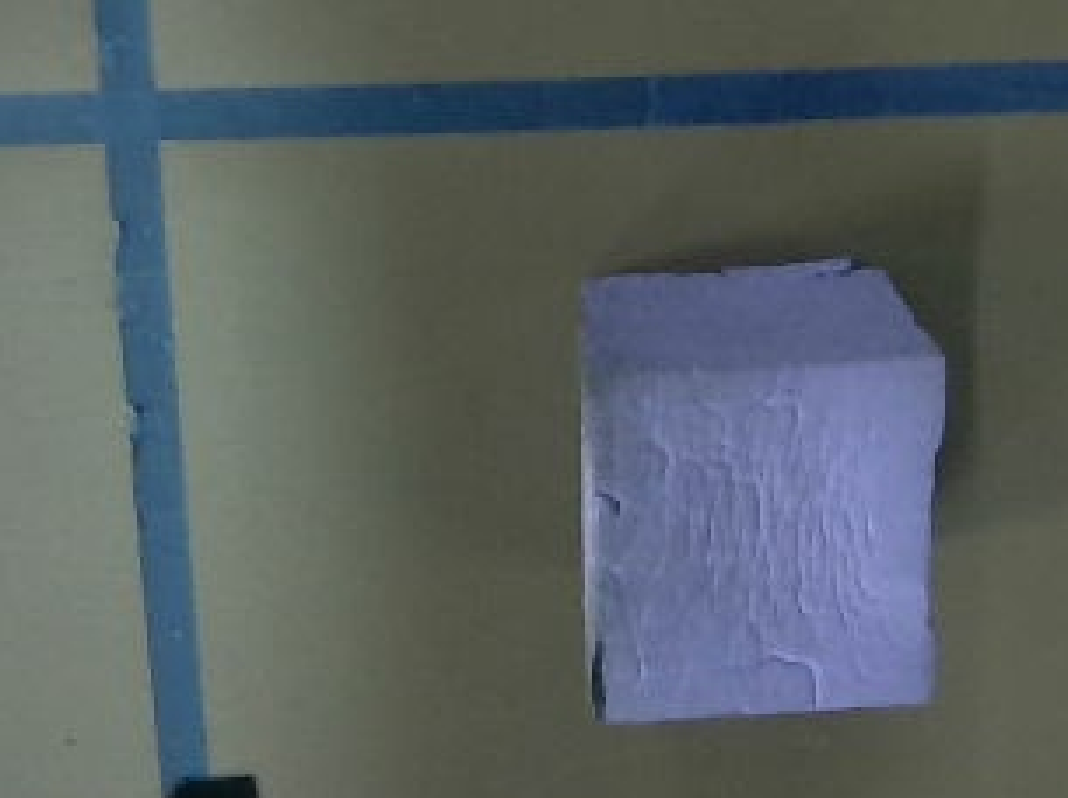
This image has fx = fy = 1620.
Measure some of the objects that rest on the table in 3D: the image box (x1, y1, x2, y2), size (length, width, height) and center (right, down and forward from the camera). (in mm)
purple foam block: [581, 262, 945, 721]; [61, 56, 62]; [37, 11, 287] mm

